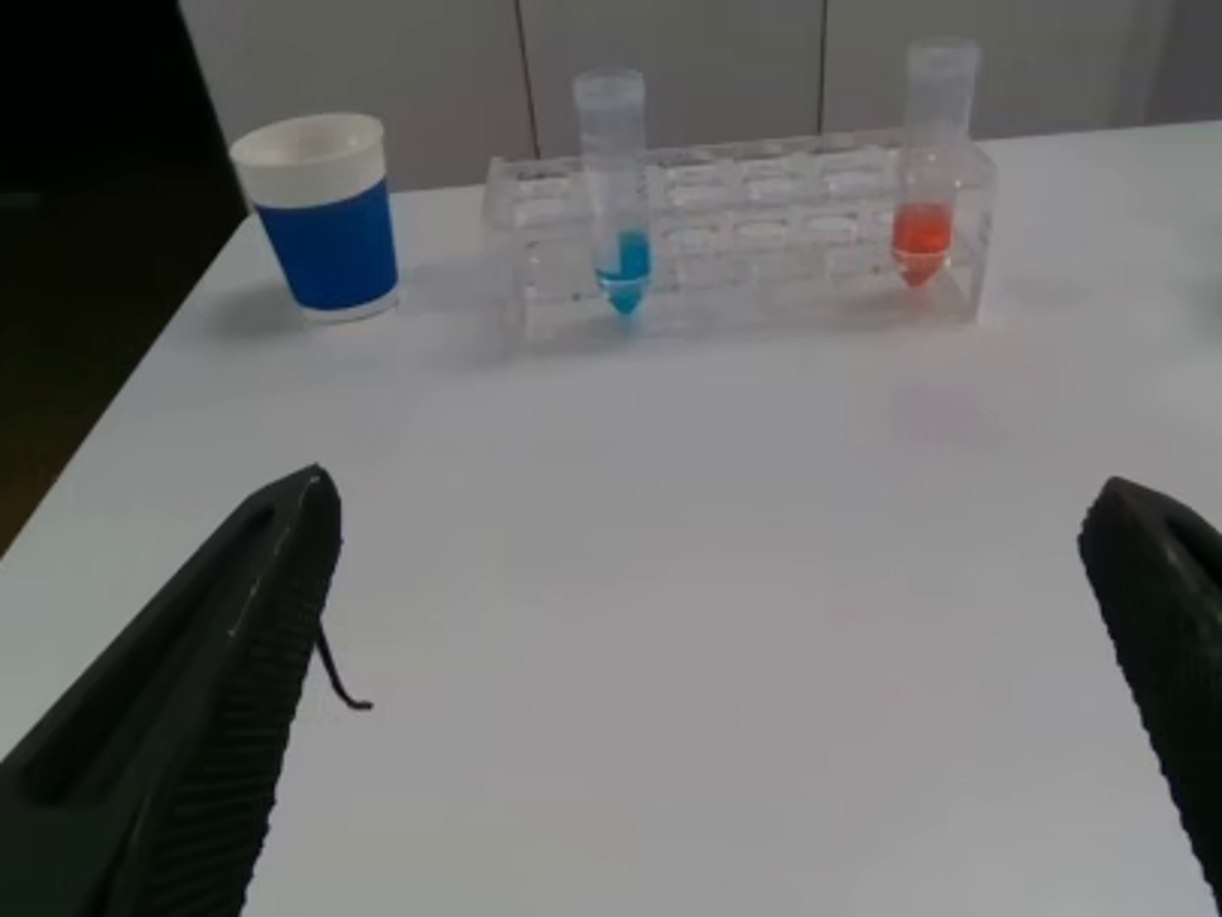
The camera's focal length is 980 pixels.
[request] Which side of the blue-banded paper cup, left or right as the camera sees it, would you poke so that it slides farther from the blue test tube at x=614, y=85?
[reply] right
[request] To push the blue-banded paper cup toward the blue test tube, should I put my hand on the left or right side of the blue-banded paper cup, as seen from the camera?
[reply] left
